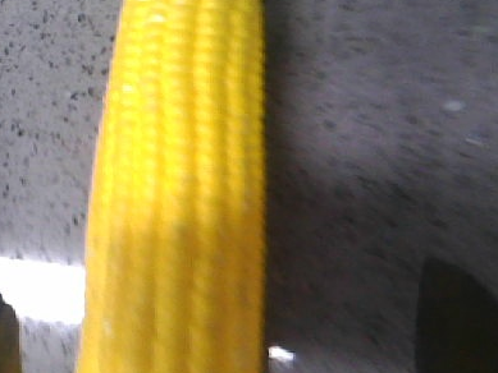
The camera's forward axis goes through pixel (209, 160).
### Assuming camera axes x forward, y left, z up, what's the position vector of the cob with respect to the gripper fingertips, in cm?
(3.5, 1.3, -1.7)

